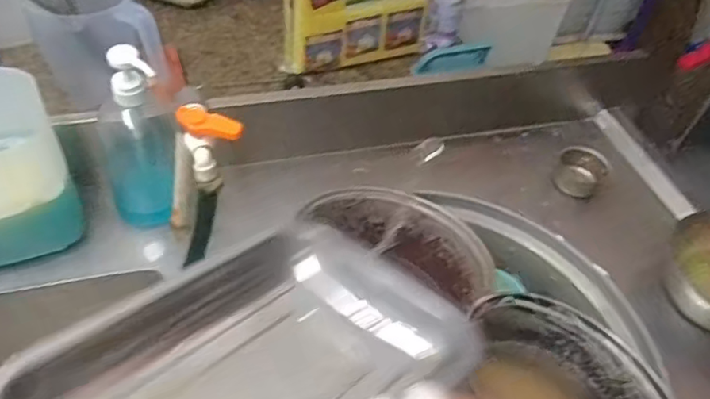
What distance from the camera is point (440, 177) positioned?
885 mm

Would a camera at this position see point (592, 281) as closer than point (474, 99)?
Yes

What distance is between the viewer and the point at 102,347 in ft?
1.358

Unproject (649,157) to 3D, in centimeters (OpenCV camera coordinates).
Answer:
(45.2, -6.3, 95.3)

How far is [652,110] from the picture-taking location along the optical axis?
5.589 ft

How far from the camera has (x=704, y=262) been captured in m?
0.775

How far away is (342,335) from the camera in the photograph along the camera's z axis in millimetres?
464

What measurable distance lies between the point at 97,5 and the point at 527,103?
2.202 ft

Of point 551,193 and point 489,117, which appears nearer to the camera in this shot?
point 551,193

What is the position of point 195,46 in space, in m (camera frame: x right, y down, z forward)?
(-0.277, -0.262, 0.996)

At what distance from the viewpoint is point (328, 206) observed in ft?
2.445

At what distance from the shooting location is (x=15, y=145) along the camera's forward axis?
608 millimetres

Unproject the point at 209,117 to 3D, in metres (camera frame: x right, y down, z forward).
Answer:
(-0.137, -0.076, 0.538)

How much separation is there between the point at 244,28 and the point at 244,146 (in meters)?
0.311

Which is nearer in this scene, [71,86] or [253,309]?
[253,309]

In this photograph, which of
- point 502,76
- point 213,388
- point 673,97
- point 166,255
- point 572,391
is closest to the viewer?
point 213,388

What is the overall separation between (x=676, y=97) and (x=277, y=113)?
1.257 metres

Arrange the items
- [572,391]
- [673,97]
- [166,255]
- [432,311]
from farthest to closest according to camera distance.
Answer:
1. [673,97]
2. [166,255]
3. [572,391]
4. [432,311]

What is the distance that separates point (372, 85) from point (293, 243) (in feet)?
1.727

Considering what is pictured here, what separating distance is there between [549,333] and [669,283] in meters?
0.212

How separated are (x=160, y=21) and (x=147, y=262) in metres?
0.508

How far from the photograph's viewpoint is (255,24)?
3.498 ft

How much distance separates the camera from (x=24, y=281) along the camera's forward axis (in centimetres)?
70.6
